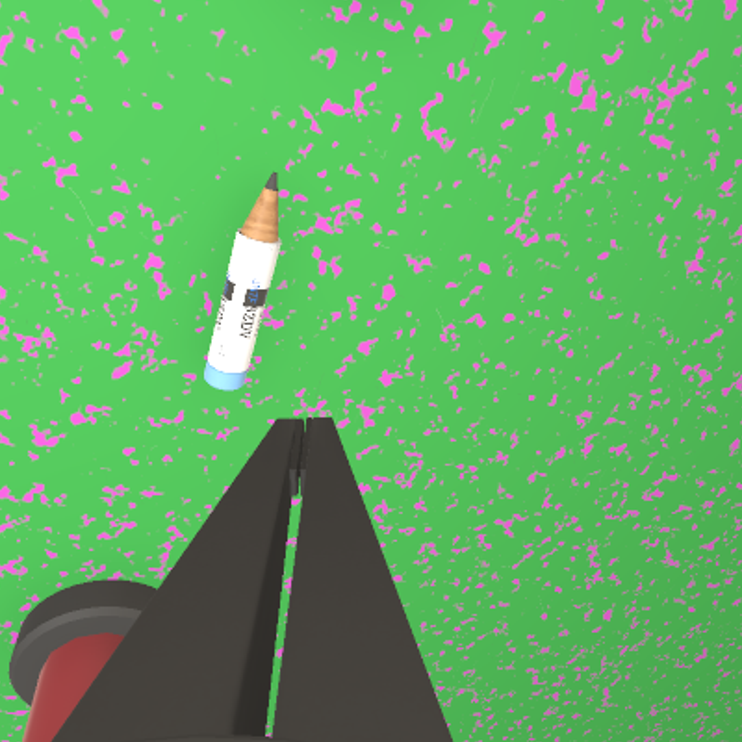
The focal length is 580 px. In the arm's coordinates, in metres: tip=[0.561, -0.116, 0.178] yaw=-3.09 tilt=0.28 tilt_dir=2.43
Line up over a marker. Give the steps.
Marker: pixel (245, 292)
Going straight down, the gripper lands at: (268, 289)
Offset right in the image ≈ -0.010 m
Offset up in the image ≈ 0.004 m
Image right, in the arm's axes = (cos(yaw), sin(yaw)) = (cos(-3.09), sin(-3.09)) = (-0.999, -0.052)
Image up, in the arm's axes = (-sin(yaw), cos(yaw)) = (0.052, -0.999)
Move = offset right · image right + offset up · image up = -0.010 · (-0.999, -0.052) + 0.004 · (0.052, -0.999) = (0.010, -0.003) m
Goal = tip + move = (0.561, -0.116) + (0.010, -0.003) = (0.571, -0.119) m
Distance to move = √(0.010² + (-0.003)²) = 0.010 m
Lined up to begin with (within 0.02 m)? 0.010 < 0.02, so yes
